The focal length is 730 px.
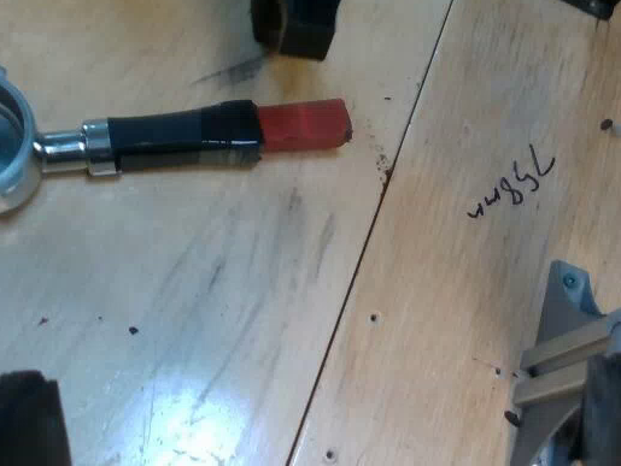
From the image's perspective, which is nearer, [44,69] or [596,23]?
[44,69]

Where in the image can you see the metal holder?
(153,141)

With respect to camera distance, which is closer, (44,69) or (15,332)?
(15,332)

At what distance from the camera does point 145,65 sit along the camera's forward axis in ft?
1.264

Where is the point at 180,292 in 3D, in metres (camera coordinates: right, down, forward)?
(-0.061, 0.028, 0.344)

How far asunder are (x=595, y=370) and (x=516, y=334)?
273 millimetres

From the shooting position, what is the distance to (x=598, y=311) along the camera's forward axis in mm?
380

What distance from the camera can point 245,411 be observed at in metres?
0.331

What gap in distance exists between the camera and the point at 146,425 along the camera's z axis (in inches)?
12.52

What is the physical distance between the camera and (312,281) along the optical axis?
363mm

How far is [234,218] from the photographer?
0.365 meters

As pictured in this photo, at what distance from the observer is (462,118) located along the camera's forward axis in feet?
1.387

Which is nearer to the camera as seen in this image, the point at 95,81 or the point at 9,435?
the point at 9,435

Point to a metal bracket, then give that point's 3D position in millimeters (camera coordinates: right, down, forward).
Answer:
(563, 342), at (118, 51, 341)

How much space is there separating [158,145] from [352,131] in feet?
0.361

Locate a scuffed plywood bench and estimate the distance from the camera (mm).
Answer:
(214,307), 345 mm

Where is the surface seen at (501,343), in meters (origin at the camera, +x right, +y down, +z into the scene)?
(0.098, 0.057, 0.375)

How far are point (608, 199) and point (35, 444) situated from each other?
0.387 metres

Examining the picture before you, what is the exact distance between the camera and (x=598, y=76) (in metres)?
0.460

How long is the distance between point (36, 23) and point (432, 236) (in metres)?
0.232
